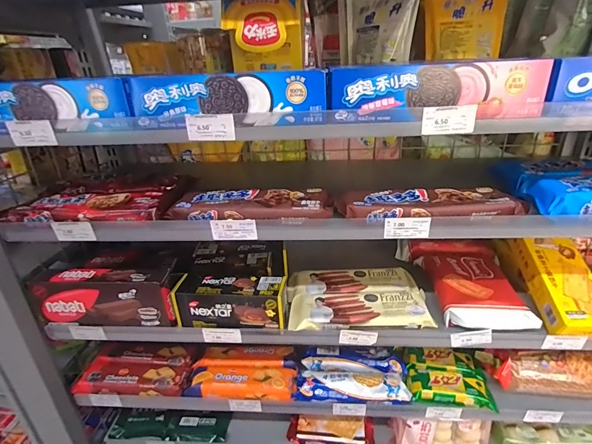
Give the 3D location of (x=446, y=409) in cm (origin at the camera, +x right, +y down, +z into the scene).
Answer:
(23.7, 29.6, 54.2)

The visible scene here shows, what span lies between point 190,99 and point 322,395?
18.41 inches

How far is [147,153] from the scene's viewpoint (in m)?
0.79

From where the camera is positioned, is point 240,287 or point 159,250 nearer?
point 240,287

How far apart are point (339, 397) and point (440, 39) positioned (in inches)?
25.22

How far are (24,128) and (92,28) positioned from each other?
13.14 inches

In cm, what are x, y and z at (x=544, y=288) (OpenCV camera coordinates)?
(35.6, 9.5, 49.0)

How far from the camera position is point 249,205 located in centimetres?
43.4

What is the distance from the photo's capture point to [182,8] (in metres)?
1.75

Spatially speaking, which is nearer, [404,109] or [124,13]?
[404,109]

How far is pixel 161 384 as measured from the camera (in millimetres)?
583

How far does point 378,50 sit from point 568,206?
0.42 metres

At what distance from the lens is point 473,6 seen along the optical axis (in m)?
0.61

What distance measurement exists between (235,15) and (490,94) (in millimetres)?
475

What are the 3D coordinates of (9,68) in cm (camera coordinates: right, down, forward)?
(-61.6, -33.0, 75.4)

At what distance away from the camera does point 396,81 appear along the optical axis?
345 mm

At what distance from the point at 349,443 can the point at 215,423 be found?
256 millimetres

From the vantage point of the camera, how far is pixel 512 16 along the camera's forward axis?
2.336 ft

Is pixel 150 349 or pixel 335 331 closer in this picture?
pixel 335 331

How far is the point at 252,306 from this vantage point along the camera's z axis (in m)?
0.49

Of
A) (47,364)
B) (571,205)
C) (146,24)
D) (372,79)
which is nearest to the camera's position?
(372,79)

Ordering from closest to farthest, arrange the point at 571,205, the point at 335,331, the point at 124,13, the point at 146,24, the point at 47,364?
the point at 571,205
the point at 335,331
the point at 47,364
the point at 124,13
the point at 146,24

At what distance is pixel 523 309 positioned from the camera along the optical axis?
18.19 inches
